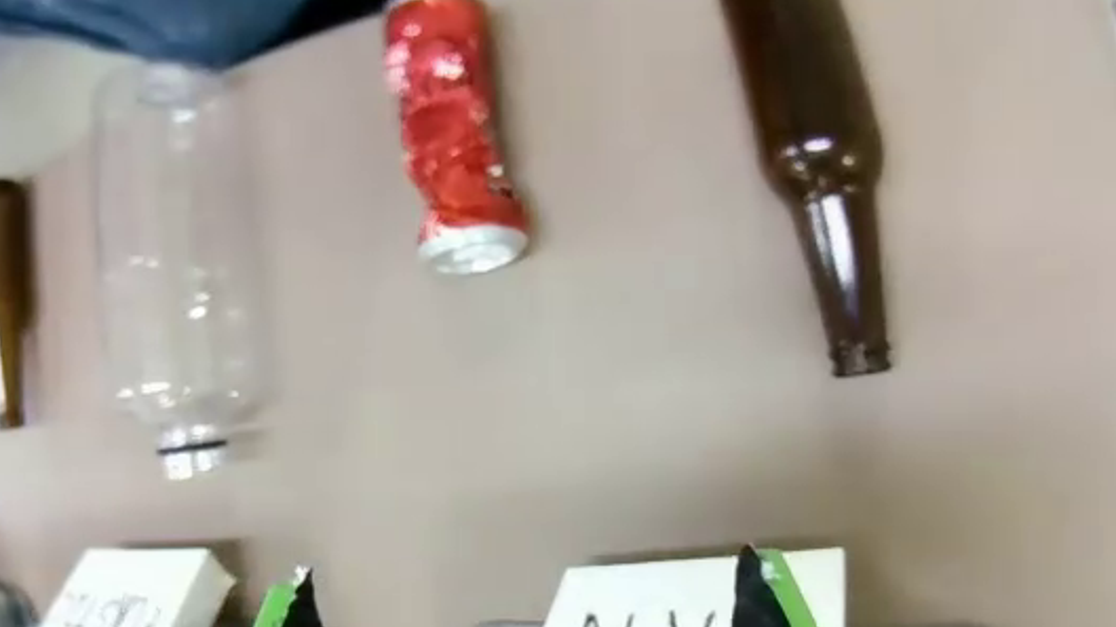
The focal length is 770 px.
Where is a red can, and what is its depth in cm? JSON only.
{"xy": [450, 134], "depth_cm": 33.0}
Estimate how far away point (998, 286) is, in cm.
28.3
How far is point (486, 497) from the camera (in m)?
0.385
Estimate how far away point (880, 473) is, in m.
0.309
